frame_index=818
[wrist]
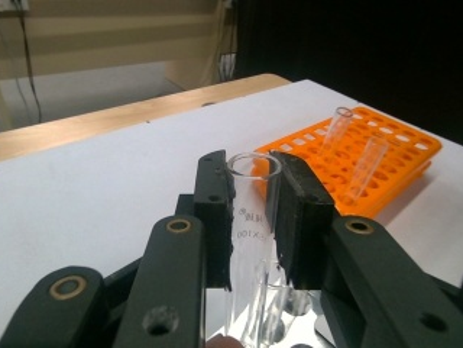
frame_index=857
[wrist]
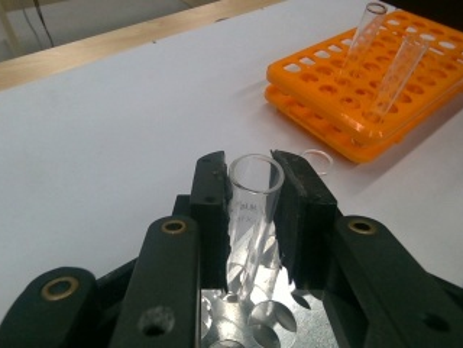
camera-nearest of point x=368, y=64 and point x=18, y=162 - point x=18, y=162
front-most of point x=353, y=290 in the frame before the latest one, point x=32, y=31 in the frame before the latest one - point x=353, y=290 in the frame before the latest one
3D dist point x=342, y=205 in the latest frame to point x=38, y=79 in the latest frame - 37.0 centimeters
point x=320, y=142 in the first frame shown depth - 37.1 centimeters
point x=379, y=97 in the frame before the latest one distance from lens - 120.1 centimeters
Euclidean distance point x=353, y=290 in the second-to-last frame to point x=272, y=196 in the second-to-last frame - 3.5 centimeters
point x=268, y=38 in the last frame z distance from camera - 43.8 centimeters
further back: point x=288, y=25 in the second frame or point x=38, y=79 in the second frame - point x=288, y=25 in the second frame
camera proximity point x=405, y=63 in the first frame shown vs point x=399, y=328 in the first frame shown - point x=399, y=328 in the first frame shown
